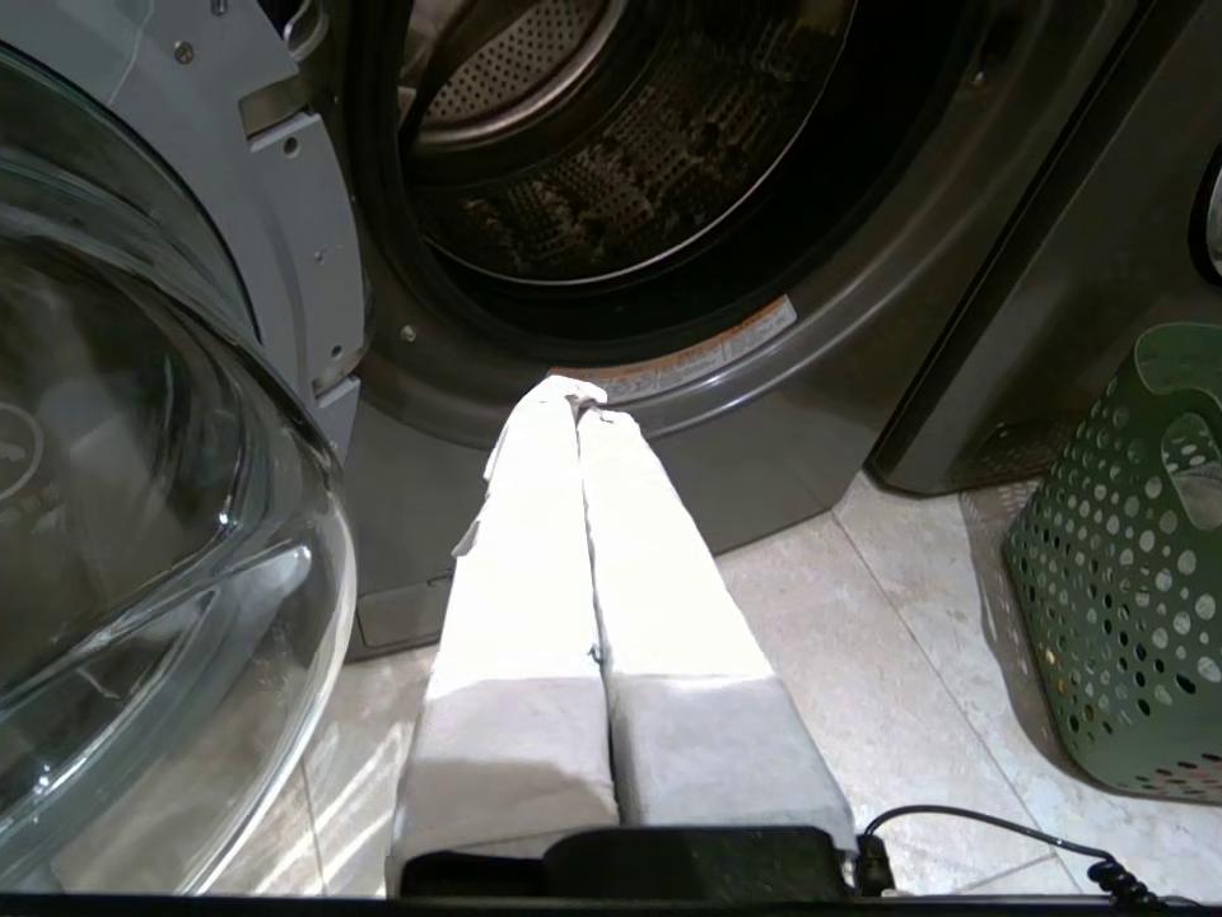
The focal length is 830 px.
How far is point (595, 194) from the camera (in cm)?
94.8
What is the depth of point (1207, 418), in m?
0.669
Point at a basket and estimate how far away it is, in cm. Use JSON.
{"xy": [1179, 685], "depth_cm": 69.9}
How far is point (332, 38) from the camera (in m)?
0.436
